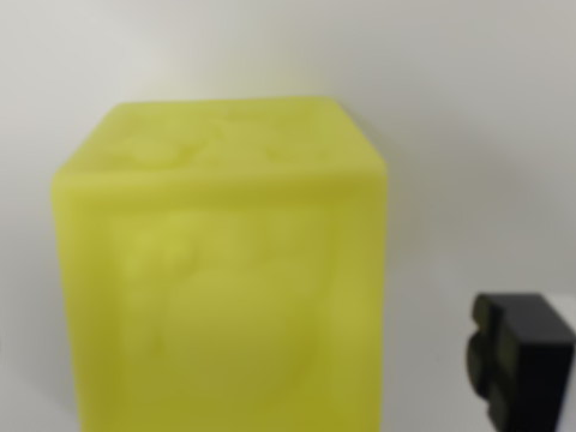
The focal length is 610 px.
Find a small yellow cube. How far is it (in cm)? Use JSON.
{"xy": [221, 225], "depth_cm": 9.9}
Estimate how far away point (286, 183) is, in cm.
9.8
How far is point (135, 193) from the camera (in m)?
0.097
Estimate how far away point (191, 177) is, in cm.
9.8
